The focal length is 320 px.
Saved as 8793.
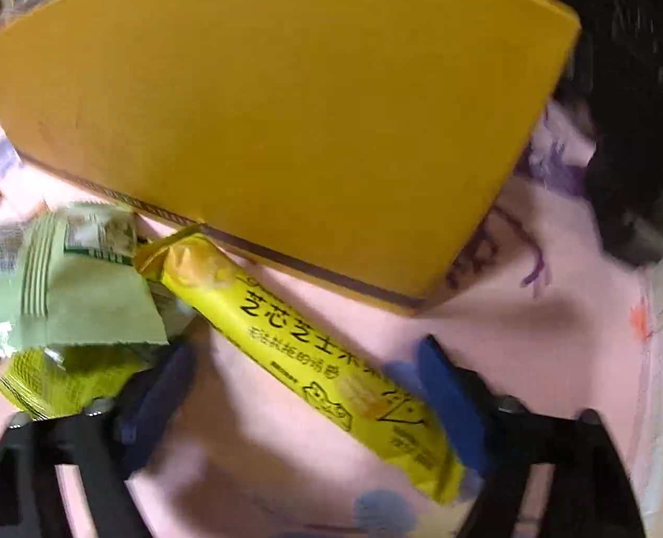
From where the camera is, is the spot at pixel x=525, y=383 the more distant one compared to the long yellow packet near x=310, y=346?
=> yes
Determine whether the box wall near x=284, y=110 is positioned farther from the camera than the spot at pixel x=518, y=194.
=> no
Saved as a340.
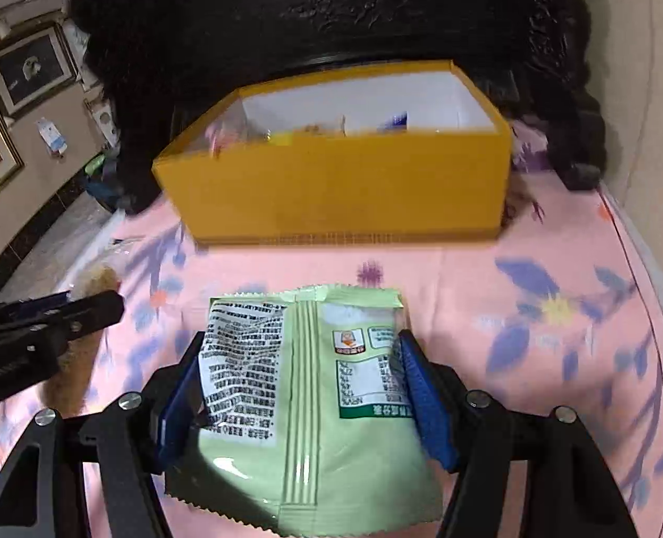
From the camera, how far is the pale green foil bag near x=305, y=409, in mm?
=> 89
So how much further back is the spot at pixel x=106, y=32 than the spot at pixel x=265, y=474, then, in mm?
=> 235
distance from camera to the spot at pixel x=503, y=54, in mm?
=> 360
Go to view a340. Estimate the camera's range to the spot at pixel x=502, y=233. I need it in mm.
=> 289
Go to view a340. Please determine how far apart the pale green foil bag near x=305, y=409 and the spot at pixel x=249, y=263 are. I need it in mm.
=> 254
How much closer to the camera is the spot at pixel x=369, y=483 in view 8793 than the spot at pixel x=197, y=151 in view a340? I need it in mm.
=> 244
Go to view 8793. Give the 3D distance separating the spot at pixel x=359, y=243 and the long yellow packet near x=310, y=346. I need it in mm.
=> 34
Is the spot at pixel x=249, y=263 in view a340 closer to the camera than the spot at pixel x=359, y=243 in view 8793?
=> no
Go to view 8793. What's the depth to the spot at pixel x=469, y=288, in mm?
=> 139
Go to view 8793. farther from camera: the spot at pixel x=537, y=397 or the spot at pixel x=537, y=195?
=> spot at pixel x=537, y=195
